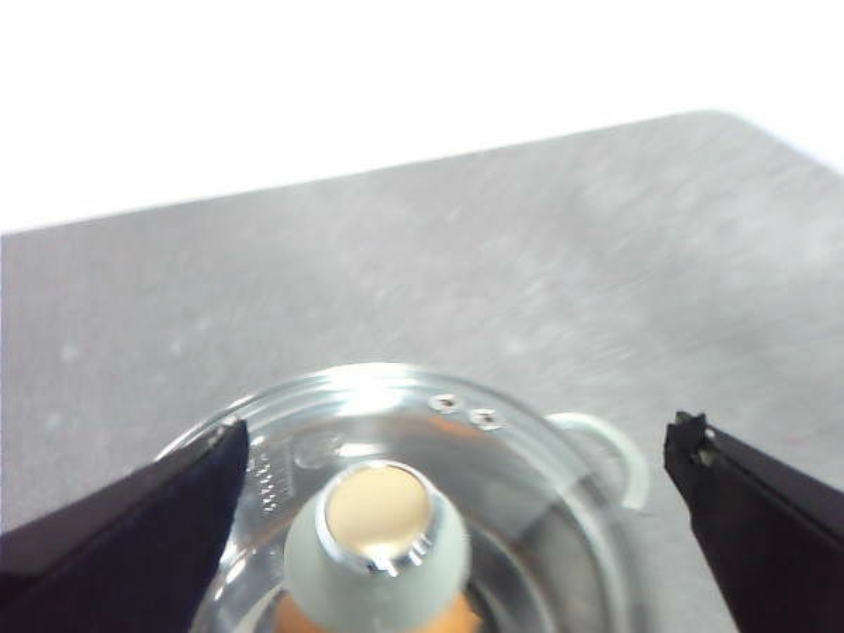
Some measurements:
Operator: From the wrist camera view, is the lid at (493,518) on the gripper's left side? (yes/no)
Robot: No.
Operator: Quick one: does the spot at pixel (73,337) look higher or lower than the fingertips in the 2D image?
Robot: Higher.
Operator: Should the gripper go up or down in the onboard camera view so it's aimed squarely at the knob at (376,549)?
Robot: Down.
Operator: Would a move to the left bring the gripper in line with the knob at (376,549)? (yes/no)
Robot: Yes.
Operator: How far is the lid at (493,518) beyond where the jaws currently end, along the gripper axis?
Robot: 7.2 inches.
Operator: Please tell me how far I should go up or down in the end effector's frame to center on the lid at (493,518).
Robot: 6.6 inches down.
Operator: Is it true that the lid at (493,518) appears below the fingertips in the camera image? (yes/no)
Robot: Yes.
